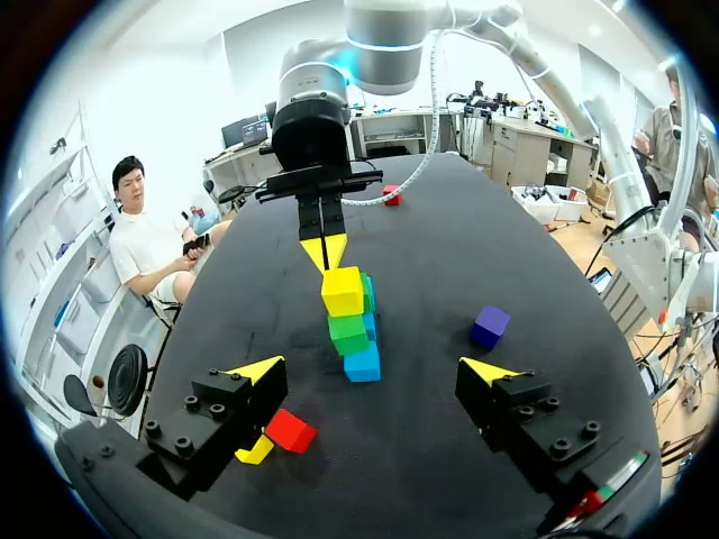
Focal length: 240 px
Point (x=231, y=151) — depth, in metres? Round it. Tell me briefly.
=> Point (x=231, y=151) lies at roughly 2.14 m from the camera.
In this image, is point (x=410, y=126) over 1 m away from the camera?
=> Yep.
How far does point (x=410, y=126) sit from point (x=370, y=328), in metres? Round it. Tell me briefly.
=> Straight-line distance, point (x=370, y=328) to point (x=410, y=126): 2.93 m.
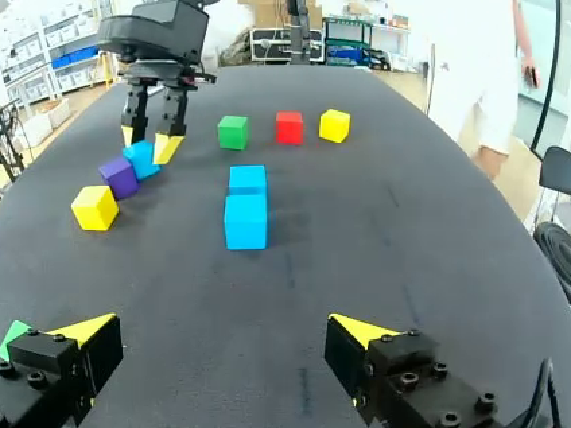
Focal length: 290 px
Point (x=397, y=189) — depth, in metres? Round it. Tell me briefly.
=> Point (x=397, y=189) lies at roughly 0.28 m from the camera.
In this image, is point (x=411, y=127) over 0.9 m away from the camera?
=> Nope.
How far does point (x=218, y=220) sit from point (x=411, y=127), in metres? Round it. Tell me briefly.
=> Straight-line distance, point (x=411, y=127) to point (x=218, y=220): 0.34 m.
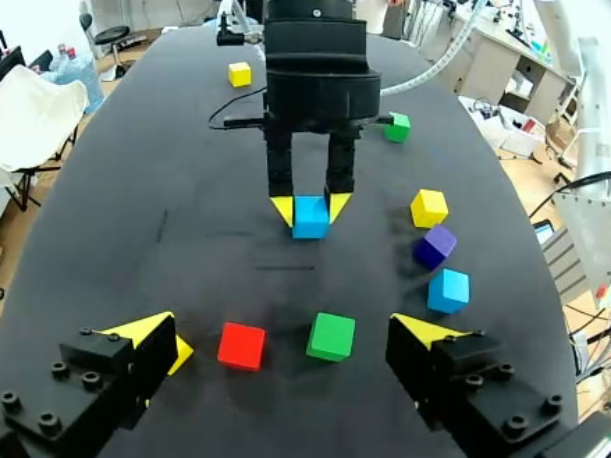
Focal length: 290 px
Point (x=178, y=327) — depth, in metres? Round it. Tell me briefly.
=> Point (x=178, y=327) lies at roughly 0.22 m from the camera.
In this image, is point (x=412, y=429) over 0.1 m away from the camera?
=> Yep.
How far does point (x=412, y=429) sit from point (x=375, y=389), in metres? Round it. Tell me briefly.
=> Straight-line distance, point (x=375, y=389) to point (x=412, y=429): 0.05 m.
